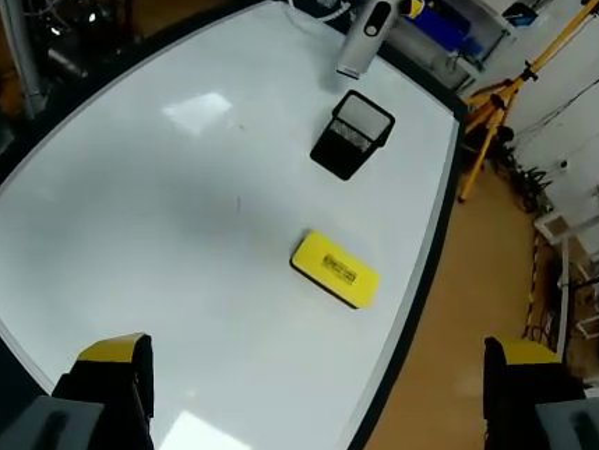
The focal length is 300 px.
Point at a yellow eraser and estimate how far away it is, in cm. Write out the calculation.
Position in the image: (319, 259)
Edges: (299, 245), (373, 295)
Span in the image = sqrt((373 - 299)**2 + (295 - 245)**2) = 89 px
Actual span ~ 11.0 cm
Distance = focal length * actual span / span in the image = 300 * 11.0 / 89 = 37.1 cm
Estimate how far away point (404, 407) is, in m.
1.069
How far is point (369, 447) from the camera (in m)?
0.941
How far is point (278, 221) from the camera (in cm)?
37.7
